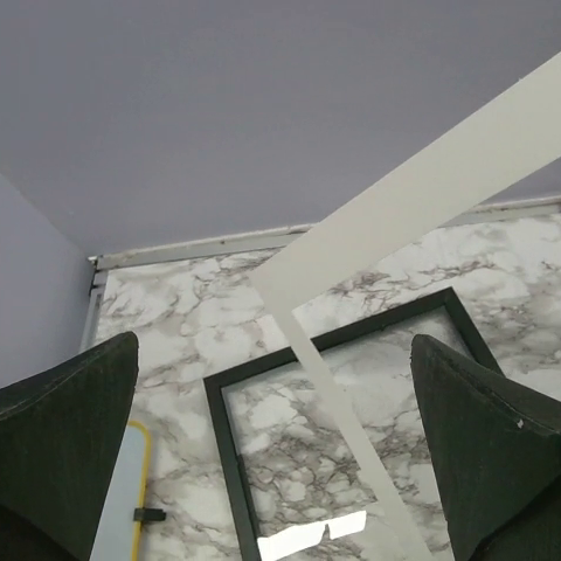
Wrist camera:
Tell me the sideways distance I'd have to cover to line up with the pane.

right 1.7 cm

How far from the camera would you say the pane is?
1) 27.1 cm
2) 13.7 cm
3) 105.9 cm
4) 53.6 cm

4)

